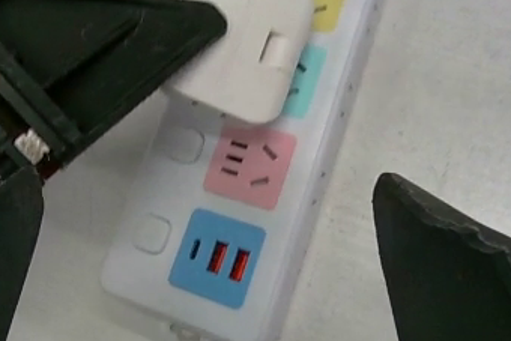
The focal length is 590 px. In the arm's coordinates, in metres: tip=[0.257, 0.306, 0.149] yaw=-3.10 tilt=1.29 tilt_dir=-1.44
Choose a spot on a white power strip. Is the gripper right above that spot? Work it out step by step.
White power strip: at (211, 241)
Spot straight below the gripper: (289, 252)
Offset right in the image ≈ -0.034 m
Offset up in the image ≈ 0.006 m
Image right, in the arm's axes = (cos(yaw), sin(yaw)) = (cos(-3.10), sin(-3.10)) = (-0.999, -0.042)
Image up, in the arm's axes = (-sin(yaw), cos(yaw)) = (0.042, -0.999)
Move = offset right · image right + offset up · image up = -0.034 · (-0.999, -0.042) + 0.006 · (0.042, -0.999) = (0.034, -0.005) m
Goal = tip + move = (0.257, 0.306) + (0.034, -0.005) = (0.291, 0.301) m
Length of the move = √(0.034² + (-0.005)²) = 0.034 m
Lined up (within 0.02 m)? 0.034 ≥ 0.02, so no
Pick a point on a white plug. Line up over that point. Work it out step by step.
White plug: at (241, 75)
Spot straight below the gripper: (289, 252)
Offset right in the image ≈ -0.010 m
Offset up in the image ≈ 0.065 m
Image right, in the arm's axes = (cos(yaw), sin(yaw)) = (cos(-3.10), sin(-3.10)) = (-0.999, -0.042)
Image up, in the arm's axes = (-sin(yaw), cos(yaw)) = (0.042, -0.999)
Move = offset right · image right + offset up · image up = -0.010 · (-0.999, -0.042) + 0.065 · (0.042, -0.999) = (0.013, -0.065) m
Goal = tip + move = (0.257, 0.306) + (0.013, -0.065) = (0.270, 0.241) m
Length of the move = √(0.013² + (-0.065)²) = 0.066 m
Already lined up (within 0.02 m)? 0.066 ≥ 0.02, so no
